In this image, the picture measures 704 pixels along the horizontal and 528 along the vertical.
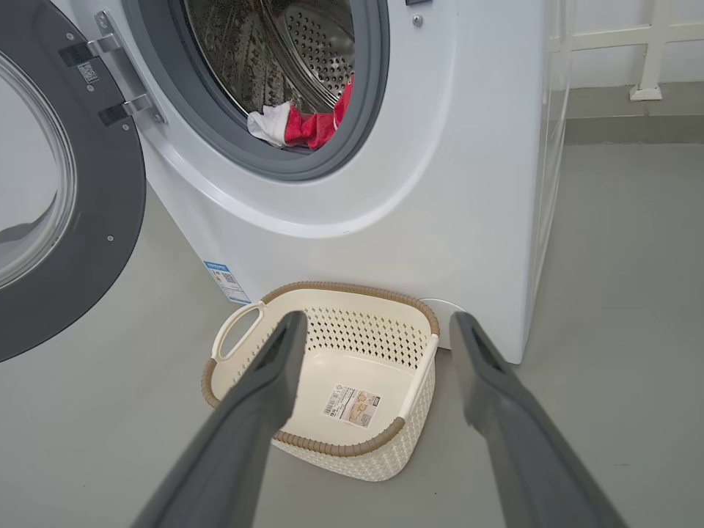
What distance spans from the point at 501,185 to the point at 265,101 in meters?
0.380

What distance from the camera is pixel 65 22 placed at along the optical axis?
0.394 m

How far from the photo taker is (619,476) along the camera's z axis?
0.364 metres

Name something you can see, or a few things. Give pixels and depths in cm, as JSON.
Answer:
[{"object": "basket", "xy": [374, 463], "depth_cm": 34.8}, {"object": "white railing", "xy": [660, 44], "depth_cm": 74.4}]

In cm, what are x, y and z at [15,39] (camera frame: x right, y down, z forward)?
(-34.3, -22.9, 36.1)

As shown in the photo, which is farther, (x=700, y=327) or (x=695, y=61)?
(x=695, y=61)

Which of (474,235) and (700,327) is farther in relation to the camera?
(700,327)

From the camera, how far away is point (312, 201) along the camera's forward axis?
1.529ft

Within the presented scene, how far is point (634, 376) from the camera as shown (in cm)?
43.6

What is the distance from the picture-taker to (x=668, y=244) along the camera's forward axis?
0.575m

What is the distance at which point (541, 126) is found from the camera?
276 millimetres

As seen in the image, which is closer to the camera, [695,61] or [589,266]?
[589,266]

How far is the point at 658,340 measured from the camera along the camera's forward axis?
0.460 meters

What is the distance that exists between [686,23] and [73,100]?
3.710 feet

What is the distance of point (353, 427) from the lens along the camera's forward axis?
18.89 inches

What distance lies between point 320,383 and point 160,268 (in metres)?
0.621

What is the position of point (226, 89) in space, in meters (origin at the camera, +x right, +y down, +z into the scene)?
(-0.176, -0.244, 0.510)

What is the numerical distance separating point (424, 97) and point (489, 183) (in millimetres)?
95
